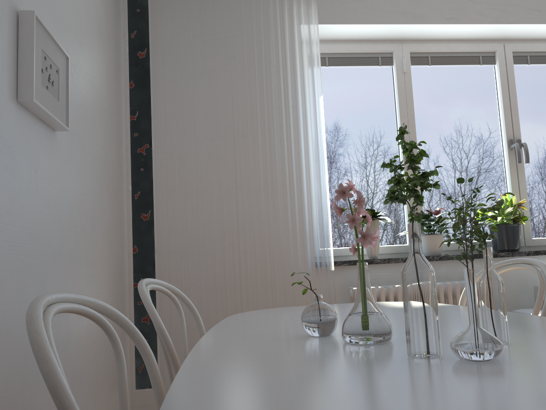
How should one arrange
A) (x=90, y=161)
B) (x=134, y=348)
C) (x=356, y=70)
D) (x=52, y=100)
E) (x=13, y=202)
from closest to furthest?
1. (x=13, y=202)
2. (x=52, y=100)
3. (x=90, y=161)
4. (x=134, y=348)
5. (x=356, y=70)

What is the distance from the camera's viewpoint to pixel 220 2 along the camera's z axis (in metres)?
2.91

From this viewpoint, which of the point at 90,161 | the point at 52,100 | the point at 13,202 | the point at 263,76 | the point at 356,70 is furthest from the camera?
the point at 356,70

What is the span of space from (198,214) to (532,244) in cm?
228

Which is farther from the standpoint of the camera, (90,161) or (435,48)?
(435,48)

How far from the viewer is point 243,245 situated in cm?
278

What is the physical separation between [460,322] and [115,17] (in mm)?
2470

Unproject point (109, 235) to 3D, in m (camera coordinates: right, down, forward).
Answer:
(-0.81, 0.11, 2.35)

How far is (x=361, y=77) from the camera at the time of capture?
329 cm

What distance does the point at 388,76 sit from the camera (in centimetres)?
331

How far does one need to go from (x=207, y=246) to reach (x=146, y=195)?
19.4 inches

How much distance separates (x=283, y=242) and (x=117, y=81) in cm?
132

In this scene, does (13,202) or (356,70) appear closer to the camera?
(13,202)

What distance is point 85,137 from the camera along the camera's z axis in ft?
6.58

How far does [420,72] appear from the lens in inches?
131

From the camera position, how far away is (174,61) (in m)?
2.82

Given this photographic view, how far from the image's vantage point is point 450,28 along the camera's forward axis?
3172 millimetres

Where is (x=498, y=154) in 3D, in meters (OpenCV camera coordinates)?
(1.59, -0.41, 3.33)

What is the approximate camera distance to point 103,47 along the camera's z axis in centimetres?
238

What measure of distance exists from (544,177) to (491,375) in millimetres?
3145

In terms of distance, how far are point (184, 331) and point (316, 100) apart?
6.03 ft

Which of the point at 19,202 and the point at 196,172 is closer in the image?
the point at 19,202

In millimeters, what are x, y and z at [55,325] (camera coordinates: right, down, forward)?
(-722, 374, 1572)
